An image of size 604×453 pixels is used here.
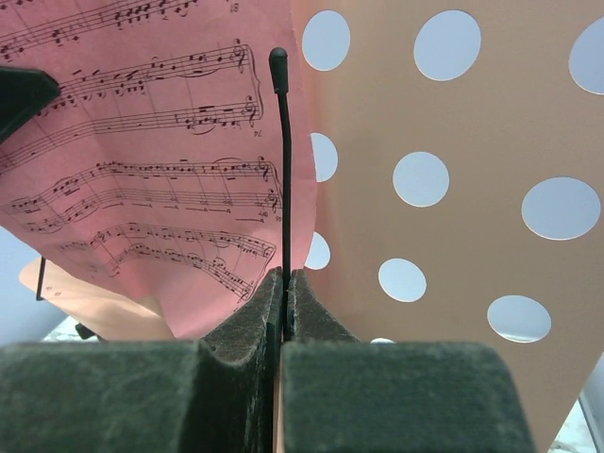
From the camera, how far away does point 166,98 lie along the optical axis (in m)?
0.174

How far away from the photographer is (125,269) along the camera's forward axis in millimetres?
249

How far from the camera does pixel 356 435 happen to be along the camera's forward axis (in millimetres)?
29

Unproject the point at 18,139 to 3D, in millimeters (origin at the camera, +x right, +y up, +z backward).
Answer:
(-142, 45, -180)

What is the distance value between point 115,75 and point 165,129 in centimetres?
3.2

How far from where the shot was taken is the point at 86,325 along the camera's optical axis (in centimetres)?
27.7

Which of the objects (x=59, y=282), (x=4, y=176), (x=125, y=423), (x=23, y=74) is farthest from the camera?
(x=59, y=282)

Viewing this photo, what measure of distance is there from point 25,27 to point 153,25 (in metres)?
0.056

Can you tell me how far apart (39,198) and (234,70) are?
13.2cm

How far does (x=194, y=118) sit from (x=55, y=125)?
0.245 feet

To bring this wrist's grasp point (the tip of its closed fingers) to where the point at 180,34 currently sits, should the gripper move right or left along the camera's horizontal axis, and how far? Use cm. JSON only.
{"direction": "left", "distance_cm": 4.7}

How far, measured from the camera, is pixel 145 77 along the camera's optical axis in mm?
171

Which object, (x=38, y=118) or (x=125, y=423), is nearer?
(x=125, y=423)

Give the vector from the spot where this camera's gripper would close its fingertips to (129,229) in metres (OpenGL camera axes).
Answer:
(-0.106, 0.019, -0.086)

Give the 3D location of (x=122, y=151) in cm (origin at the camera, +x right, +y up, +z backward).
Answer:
(-9.9, 4.2, -19.9)

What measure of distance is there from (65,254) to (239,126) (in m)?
0.148

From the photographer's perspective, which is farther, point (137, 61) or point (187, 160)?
point (187, 160)

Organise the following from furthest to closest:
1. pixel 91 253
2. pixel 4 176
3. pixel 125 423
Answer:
pixel 91 253, pixel 4 176, pixel 125 423

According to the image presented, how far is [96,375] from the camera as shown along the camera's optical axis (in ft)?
0.105

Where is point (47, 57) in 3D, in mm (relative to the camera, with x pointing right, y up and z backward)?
(-118, 79, -167)

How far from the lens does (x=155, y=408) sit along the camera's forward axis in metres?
0.030

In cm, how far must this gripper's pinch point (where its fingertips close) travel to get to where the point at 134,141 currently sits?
11.5

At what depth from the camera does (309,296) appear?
111mm

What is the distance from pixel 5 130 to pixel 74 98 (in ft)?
0.109

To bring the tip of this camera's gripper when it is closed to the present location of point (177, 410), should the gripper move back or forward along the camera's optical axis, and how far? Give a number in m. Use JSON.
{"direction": "back", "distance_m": 0.117}

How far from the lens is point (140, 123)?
7.31 inches

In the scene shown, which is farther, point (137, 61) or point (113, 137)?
point (113, 137)
